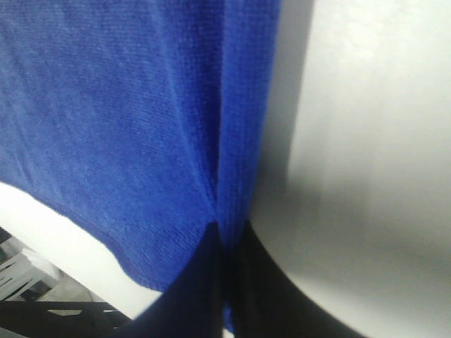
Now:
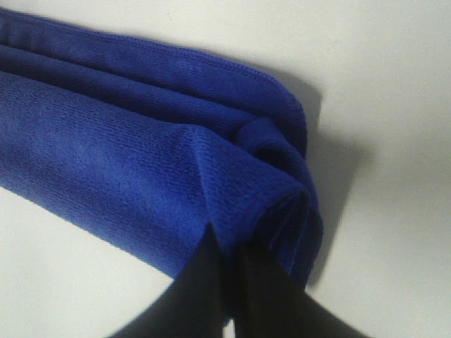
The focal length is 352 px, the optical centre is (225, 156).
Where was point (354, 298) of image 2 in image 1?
out of view
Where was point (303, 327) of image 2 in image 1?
on the gripper
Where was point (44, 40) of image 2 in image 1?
out of view
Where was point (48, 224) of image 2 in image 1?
out of view
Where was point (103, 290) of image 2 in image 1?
out of view
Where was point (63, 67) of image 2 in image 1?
out of view
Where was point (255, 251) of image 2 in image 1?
on the gripper
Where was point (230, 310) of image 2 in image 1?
on the gripper
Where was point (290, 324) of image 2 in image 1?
on the gripper
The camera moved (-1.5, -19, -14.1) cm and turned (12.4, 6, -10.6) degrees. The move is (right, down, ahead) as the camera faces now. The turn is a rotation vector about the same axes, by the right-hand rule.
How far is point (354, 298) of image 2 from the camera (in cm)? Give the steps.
In image 1: out of view, so can't triangulate
Estimated depth ≈ 16.5 cm
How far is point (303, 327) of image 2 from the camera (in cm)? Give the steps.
In image 1: it moves with the camera, so can't triangulate
Estimated depth ≈ 6.3 cm
